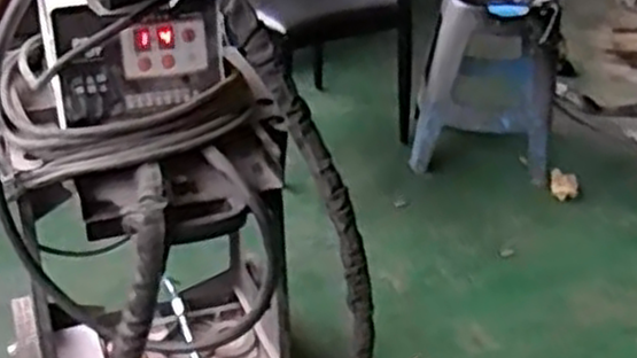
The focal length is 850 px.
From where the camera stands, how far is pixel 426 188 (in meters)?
2.364

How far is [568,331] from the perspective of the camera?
1895mm

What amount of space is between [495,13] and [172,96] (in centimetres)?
136.7

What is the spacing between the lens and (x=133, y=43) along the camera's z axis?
1.071 meters

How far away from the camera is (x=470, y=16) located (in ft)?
7.532

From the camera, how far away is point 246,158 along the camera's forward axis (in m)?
1.174

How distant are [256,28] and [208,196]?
0.230m

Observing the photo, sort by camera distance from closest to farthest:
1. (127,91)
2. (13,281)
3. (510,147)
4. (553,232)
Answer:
(127,91) → (13,281) → (553,232) → (510,147)

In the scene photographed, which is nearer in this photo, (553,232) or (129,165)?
(129,165)

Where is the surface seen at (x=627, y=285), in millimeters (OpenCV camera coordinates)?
(720, 251, 2046)

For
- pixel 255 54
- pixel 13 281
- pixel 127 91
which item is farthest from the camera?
pixel 13 281

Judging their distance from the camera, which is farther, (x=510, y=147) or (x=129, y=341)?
(x=510, y=147)

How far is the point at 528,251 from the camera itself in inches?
84.10

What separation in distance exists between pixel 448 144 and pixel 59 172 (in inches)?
62.39

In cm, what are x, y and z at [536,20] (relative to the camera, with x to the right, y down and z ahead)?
(56.0, -41.0, 227.8)

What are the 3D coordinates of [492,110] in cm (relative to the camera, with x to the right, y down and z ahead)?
(47.9, -18.7, 241.1)

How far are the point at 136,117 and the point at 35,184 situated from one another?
156mm

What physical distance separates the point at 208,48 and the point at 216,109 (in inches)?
3.18

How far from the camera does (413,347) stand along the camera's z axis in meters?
1.818

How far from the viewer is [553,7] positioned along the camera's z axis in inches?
89.74

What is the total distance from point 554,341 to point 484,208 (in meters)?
0.498

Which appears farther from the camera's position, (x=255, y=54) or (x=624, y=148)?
(x=624, y=148)

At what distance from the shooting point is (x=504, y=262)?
2083 millimetres
